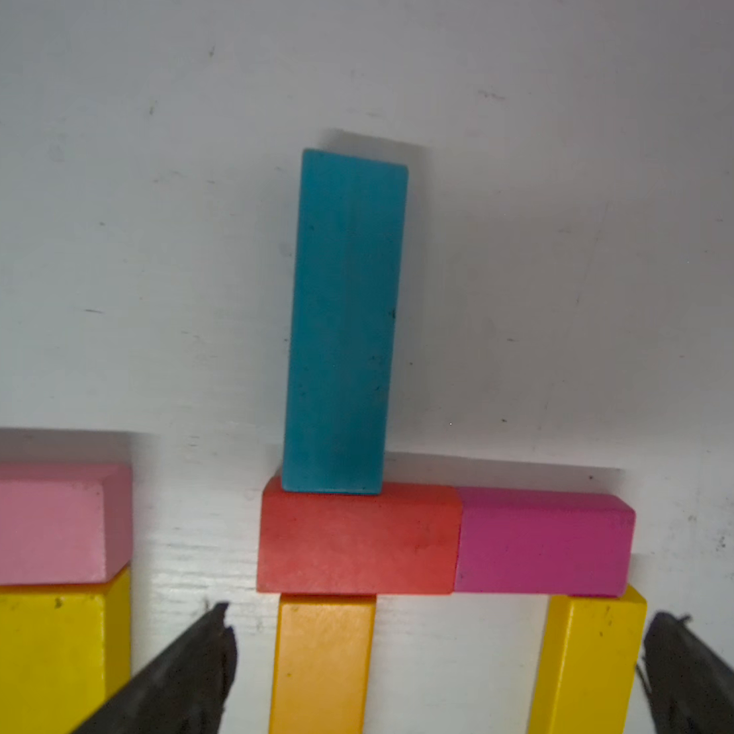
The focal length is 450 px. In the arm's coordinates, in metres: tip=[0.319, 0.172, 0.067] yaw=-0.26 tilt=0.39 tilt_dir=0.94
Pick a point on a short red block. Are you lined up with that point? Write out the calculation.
Short red block: pixel (341, 531)
Spot straight below the gripper: (404, 548)
Gap right in the image ≈ -0.019 m
Gap up in the image ≈ 0.006 m
Image right, in the arm's axes = (cos(yaw), sin(yaw)) = (cos(-0.26), sin(-0.26)) = (0.966, -0.257)
Image up, in the arm's axes = (-sin(yaw), cos(yaw)) = (0.257, 0.966)
Move = gap right · image right + gap up · image up = -0.019 · (0.966, -0.257) + 0.006 · (0.257, 0.966) = (-0.017, 0.011) m
Goal = tip + move = (0.319, 0.172) + (-0.017, 0.011) = (0.302, 0.183) m
Distance to move = √((-0.017)² + 0.011²) = 0.02025 m
Lined up (within 0.02 m)? 0.02025 ≥ 0.02, so no
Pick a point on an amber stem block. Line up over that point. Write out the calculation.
Amber stem block: pixel (318, 683)
Spot straight below the gripper: (404, 548)
Gap right in the image ≈ -0.027 m
Gap up in the image ≈ -0.039 m
Image right, in the arm's axes = (cos(yaw), sin(yaw)) = (cos(-0.26), sin(-0.26)) = (0.966, -0.257)
Image up, in the arm's axes = (-sin(yaw), cos(yaw)) = (0.257, 0.966)
Move = gap right · image right + gap up · image up = -0.027 · (0.966, -0.257) + (-0.039) · (0.257, 0.966) = (-0.036, -0.031) m
Goal = tip + move = (0.319, 0.172) + (-0.036, -0.031) = (0.283, 0.141) m
Distance to move = √((-0.036)² + (-0.031)²) = 0.048 m
Lined up already (within 0.02 m)? 0.048 ≥ 0.02, so no
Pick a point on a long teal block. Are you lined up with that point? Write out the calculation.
Long teal block: pixel (343, 318)
Spot straight below the gripper: (404, 548)
Gap right in the image ≈ -0.018 m
Gap up in the image ≈ 0.064 m
Image right, in the arm's axes = (cos(yaw), sin(yaw)) = (cos(-0.26), sin(-0.26)) = (0.966, -0.257)
Image up, in the arm's axes = (-sin(yaw), cos(yaw)) = (0.257, 0.966)
Move = gap right · image right + gap up · image up = -0.018 · (0.966, -0.257) + 0.064 · (0.257, 0.966) = (-0.001, 0.066) m
Goal = tip + move = (0.319, 0.172) + (-0.001, 0.066) = (0.318, 0.238) m
Distance to move = √((-0.001)² + 0.066²) = 0.066 m
Lined up (within 0.02 m)? 0.066 ≥ 0.02, so no
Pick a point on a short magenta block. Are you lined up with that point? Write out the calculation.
Short magenta block: pixel (542, 542)
Spot straight below the gripper: (404, 548)
Gap right in the image ≈ 0.045 m
Gap up in the image ≈ -0.001 m
Image right, in the arm's axes = (cos(yaw), sin(yaw)) = (cos(-0.26), sin(-0.26)) = (0.966, -0.257)
Image up, in the arm's axes = (-sin(yaw), cos(yaw)) = (0.257, 0.966)
Move = gap right · image right + gap up · image up = 0.045 · (0.966, -0.257) + (-0.001) · (0.257, 0.966) = (0.043, -0.013) m
Goal = tip + move = (0.319, 0.172) + (0.043, -0.013) = (0.362, 0.159) m
Distance to move = √(0.043² + (-0.013)²) = 0.045 m
Lined up (within 0.02 m)? 0.045 ≥ 0.02, so no
